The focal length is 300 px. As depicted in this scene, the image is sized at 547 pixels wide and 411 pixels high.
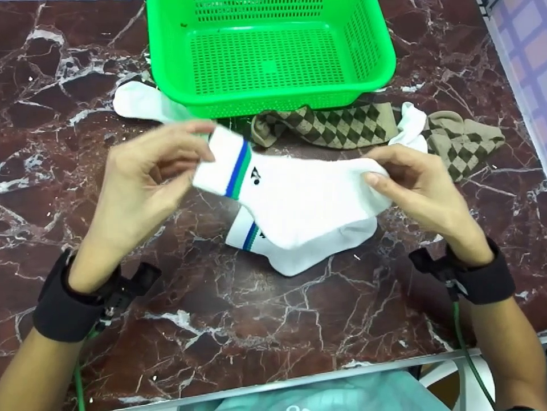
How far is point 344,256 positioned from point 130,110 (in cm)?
42.4

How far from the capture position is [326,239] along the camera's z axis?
463 millimetres

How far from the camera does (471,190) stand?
52.9 centimetres

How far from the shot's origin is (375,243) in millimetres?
486

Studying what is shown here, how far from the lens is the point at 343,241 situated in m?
0.463

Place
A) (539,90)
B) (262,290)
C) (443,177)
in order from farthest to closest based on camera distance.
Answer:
(539,90) > (262,290) > (443,177)

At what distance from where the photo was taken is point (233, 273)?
1.490 feet

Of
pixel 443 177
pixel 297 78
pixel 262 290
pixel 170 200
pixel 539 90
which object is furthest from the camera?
pixel 539 90

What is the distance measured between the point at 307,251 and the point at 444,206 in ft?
0.665

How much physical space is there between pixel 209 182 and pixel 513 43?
31.67 inches

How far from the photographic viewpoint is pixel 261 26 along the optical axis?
1.963ft

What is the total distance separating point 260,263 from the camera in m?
0.463

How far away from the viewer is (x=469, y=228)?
0.319 m

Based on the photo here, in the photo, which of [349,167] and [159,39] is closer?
[349,167]

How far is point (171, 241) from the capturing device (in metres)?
0.463

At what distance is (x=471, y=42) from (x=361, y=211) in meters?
0.547

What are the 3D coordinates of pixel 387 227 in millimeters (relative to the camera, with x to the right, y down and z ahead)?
(190, 37, 495)

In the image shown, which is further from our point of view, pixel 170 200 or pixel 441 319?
pixel 441 319

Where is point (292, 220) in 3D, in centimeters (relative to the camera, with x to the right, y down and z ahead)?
(2.1, 1.6, 32.0)

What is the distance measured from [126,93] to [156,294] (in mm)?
333

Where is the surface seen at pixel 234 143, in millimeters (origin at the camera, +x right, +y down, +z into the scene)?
(-40, -63, 310)

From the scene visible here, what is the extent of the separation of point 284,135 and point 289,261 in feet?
0.732

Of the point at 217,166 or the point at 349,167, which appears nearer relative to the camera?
the point at 217,166
